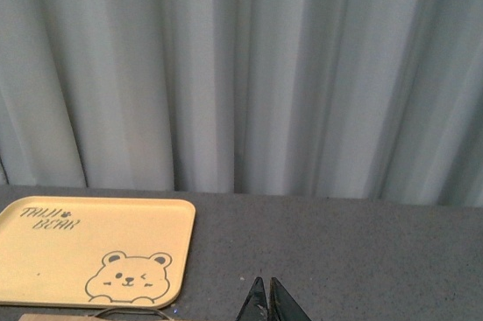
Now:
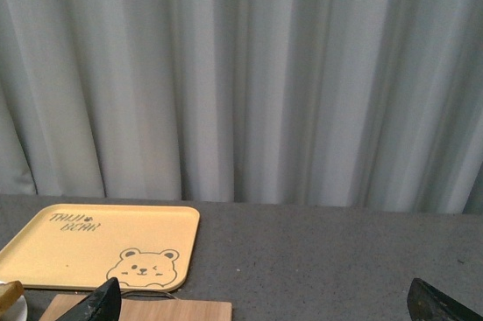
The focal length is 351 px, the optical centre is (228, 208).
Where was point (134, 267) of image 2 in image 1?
[119, 275]
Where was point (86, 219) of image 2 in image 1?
[63, 214]
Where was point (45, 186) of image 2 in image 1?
[16, 175]
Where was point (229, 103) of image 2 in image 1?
[229, 78]
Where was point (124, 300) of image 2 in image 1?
out of view
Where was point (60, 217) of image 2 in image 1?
[33, 212]
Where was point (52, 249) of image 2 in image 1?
[21, 253]
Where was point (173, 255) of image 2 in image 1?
[164, 260]
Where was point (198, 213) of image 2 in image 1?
[193, 208]
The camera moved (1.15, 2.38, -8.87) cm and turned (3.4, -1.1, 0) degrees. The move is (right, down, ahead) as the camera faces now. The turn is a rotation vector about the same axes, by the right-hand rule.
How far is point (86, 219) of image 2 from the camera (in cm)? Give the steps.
Same point in image 1: (63, 214)
Lens distortion: small
Corrected for the turn = (63, 214) rotated by (-3.4, 1.1, 0) degrees = (71, 235)
Parallax in y = 235 - 219 = 16 px
Pixels from centre = 235 - 208 = 27 px
Depth = (focal length · move down - pixels from centre · move ahead) / parallax = (351 · 2.38 - 27 · (-8.87)) / 16 = (835.38 - (-239.49)) / 16 = 1074.87 / 16 = 67.2 cm
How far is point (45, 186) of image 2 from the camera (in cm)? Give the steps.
Same point in image 1: (16, 175)
Lens distortion: small
Corrected for the turn = (16, 175) rotated by (-3.4, 1.1, 0) degrees = (26, 196)
Parallax in x = 26 - 45 = -19 px
Pixels from centre = 26 - 228 = -202 px
Depth = (focal length · move right - pixels from centre · move ahead) / parallax = (351 · 1.15 - (-202) · (-8.87)) / (-19) = (403.65 - 1791.74) / (-19) = -1388.09 / (-19) = 73.1 cm
